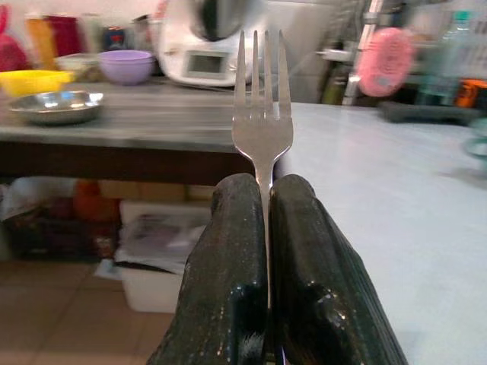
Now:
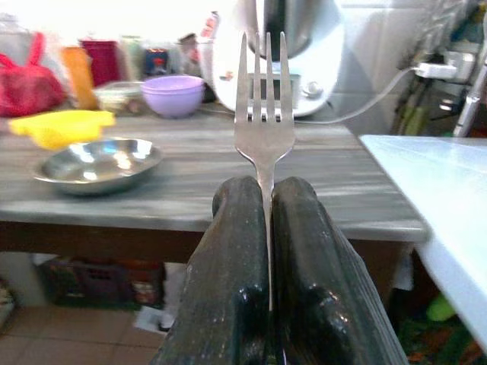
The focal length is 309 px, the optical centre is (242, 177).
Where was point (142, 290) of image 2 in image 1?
[102, 244]
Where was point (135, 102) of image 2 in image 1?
[92, 70]
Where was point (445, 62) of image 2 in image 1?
[343, 49]
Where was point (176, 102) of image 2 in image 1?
[128, 71]
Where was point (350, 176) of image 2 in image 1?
hidden
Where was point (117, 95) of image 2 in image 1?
[77, 63]
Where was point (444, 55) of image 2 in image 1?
[344, 43]
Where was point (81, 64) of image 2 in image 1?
[44, 35]
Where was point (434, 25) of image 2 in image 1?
[337, 19]
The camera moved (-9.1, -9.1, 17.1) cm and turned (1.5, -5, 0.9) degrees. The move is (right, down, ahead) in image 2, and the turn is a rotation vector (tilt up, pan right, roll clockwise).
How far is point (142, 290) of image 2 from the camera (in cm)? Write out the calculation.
In image 1: (102, 244)
Lens distortion: small
Without the rotation = (102, 244) rotated by (-1.5, 5, -0.9) degrees = (134, 252)
Shift in y = 252 - 290 = -38 px
Pixels from centre = 252 - 177 = 75 px
Depth = (focal length * move down - pixels from centre * move ahead) / shift = (309 * (-9.1) - 75 * 17.1) / (-38) = (-2811.9 - 1282.5) / (-38) = -4094.4 / (-38) = 107.7 cm
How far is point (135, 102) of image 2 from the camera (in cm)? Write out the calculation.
In image 1: (92, 70)
Lens distortion: small
Without the rotation = (92, 70) rotated by (-1.5, 5, -0.9) degrees = (124, 85)
Shift in y = 85 - 102 = -17 px
Pixels from centre = 85 - 177 = -92 px
Depth = (focal length * move down - pixels from centre * move ahead) / shift = (309 * (-9.1) - (-92) * 17.1) / (-17) = (-2811.9 - (-1573.2)) / (-17) = -1238.7 / (-17) = 72.9 cm
